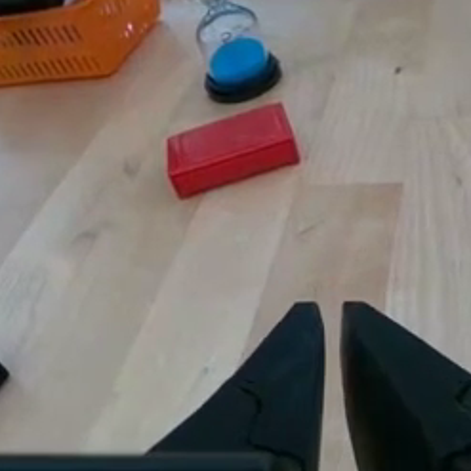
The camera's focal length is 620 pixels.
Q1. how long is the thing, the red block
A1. about 60 millimeters

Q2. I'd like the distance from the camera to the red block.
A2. about 291 millimeters

